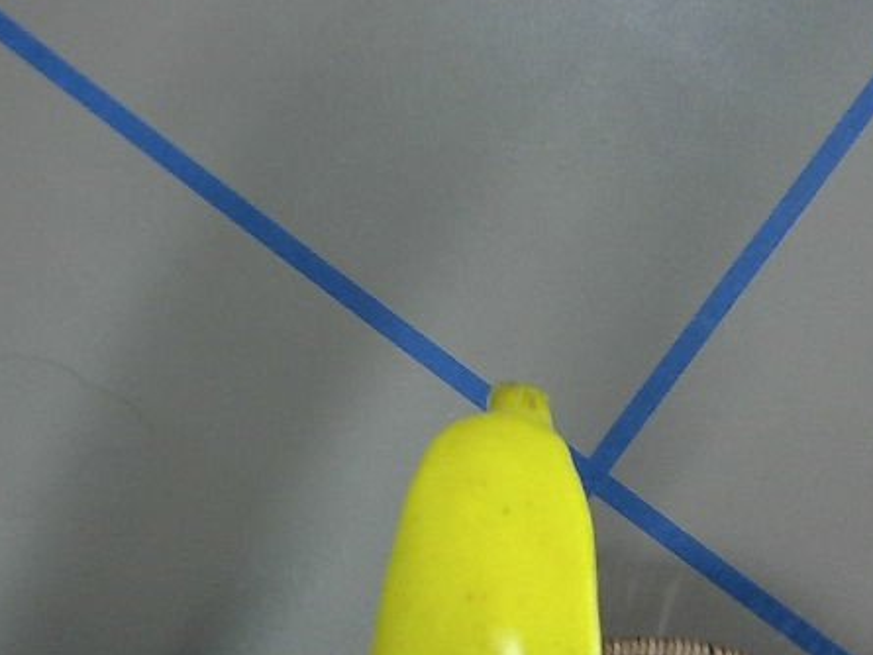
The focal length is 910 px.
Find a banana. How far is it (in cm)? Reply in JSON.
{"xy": [491, 618], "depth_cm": 12.7}
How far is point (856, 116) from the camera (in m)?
0.375
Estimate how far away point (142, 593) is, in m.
0.370
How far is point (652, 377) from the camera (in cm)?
37.3
